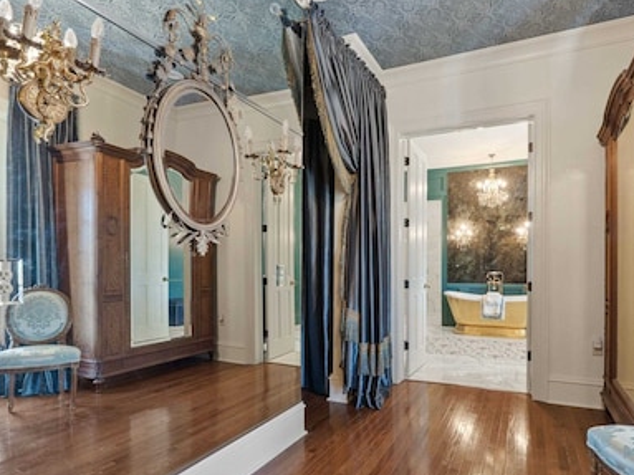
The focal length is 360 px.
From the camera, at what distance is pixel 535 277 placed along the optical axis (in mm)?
2759

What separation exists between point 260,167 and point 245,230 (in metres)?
0.42

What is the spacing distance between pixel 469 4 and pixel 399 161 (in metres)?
1.39

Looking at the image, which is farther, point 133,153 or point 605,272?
point 605,272

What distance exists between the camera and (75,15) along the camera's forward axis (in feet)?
5.10

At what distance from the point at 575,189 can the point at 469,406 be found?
1.97 m

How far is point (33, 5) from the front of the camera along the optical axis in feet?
4.67

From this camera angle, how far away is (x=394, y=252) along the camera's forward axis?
3.44 meters

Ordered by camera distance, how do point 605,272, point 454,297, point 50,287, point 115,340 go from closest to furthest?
point 50,287 → point 115,340 → point 605,272 → point 454,297

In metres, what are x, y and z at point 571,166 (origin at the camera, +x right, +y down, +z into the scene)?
(2.12, -0.58, 2.67)

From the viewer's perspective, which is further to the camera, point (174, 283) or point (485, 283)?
point (485, 283)

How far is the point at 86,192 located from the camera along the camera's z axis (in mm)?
1624

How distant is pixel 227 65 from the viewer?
2.13 m

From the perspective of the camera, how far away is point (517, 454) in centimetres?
191

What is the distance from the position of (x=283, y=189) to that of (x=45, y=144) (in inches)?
55.4

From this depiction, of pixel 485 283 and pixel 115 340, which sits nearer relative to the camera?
pixel 115 340

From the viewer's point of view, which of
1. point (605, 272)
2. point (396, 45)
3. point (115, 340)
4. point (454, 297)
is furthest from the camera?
point (454, 297)

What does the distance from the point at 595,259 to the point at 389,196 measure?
184 cm

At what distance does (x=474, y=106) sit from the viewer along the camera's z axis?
3130 mm

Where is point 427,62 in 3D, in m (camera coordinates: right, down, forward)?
(1.08, -1.61, 3.31)

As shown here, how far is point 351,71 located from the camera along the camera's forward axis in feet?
9.46

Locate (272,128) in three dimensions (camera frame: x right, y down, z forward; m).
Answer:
(-0.24, -0.71, 2.54)

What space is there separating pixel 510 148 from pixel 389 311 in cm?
422
